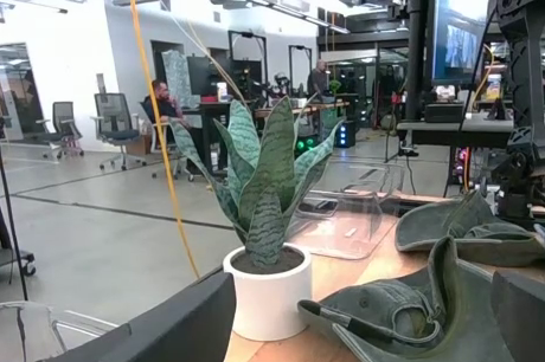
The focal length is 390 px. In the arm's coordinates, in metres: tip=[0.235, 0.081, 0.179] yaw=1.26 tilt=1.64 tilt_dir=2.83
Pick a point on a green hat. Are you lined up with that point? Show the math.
Green hat: pixel (427, 325)
Spot straight below the gripper: below the image
Error right in the image ≈ 0.091 m
Error up in the image ≈ 0.238 m
Image right, in the arm's axes = (cos(yaw), sin(yaw)) = (cos(1.26), sin(1.26)) = (0.306, 0.952)
Image up, in the arm's axes = (-sin(yaw), cos(yaw)) = (-0.952, 0.306)
Move = error right * image right + error up * image up = 0.091 * (0.306, 0.952) + 0.238 * (-0.952, 0.306) = (-0.199, 0.159) m
Target = tip + move = (0.235, 0.081) + (-0.199, 0.159) = (0.036, 0.240) m
Length of the move = sqrt((-0.199)^2 + 0.159^2) = 0.255 m
Lined up (within 0.02 m)? 0.255 >= 0.02, so no
